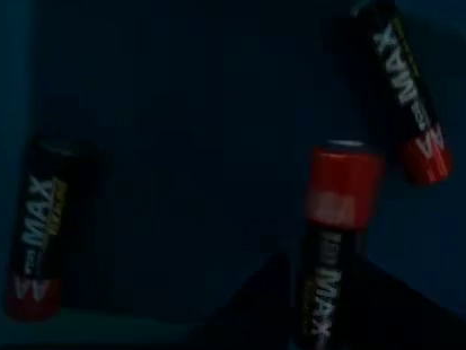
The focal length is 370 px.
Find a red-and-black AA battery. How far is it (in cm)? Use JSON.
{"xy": [346, 174], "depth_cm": 8.0}
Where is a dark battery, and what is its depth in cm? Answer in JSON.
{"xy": [53, 191], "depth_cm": 9.0}
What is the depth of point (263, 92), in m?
0.098
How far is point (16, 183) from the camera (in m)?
0.095
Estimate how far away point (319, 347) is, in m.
0.087
